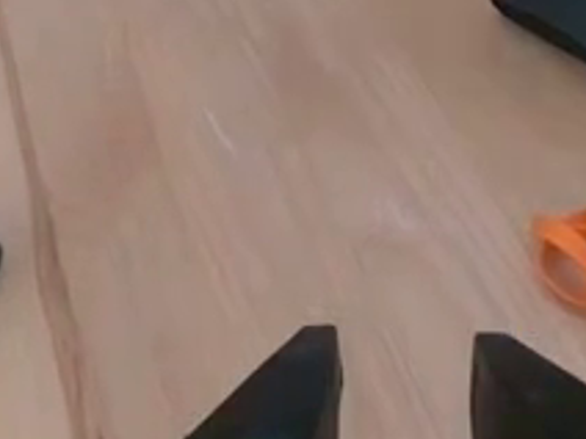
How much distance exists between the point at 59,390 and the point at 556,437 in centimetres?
23.7

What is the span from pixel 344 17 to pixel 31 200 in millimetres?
133

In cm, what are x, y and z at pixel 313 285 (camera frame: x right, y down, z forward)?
(0.7, 2.0, 27.9)

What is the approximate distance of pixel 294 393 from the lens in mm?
84

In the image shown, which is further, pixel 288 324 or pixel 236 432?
pixel 288 324

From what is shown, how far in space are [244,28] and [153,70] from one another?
39mm

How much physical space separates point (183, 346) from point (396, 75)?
0.116 m

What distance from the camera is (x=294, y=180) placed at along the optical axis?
0.300 metres

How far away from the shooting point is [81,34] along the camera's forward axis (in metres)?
0.370

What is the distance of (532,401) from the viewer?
0.271 ft

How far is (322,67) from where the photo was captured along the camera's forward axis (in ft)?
1.054

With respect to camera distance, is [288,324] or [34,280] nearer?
[288,324]

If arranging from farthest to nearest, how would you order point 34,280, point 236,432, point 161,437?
1. point 34,280
2. point 161,437
3. point 236,432

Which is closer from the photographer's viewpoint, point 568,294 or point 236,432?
point 236,432

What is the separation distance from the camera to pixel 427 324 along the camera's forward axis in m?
0.260

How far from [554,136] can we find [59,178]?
0.177m

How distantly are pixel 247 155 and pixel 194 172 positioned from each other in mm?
20

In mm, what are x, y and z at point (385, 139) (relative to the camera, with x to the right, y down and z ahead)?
(31, -27, 297)

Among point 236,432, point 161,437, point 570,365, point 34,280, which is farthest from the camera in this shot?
point 34,280

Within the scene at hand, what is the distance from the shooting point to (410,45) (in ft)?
1.029

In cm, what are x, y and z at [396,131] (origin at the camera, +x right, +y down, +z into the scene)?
(3.5, -2.9, 29.7)

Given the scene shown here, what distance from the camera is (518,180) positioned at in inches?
10.79

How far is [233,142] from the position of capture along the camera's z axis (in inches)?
12.50
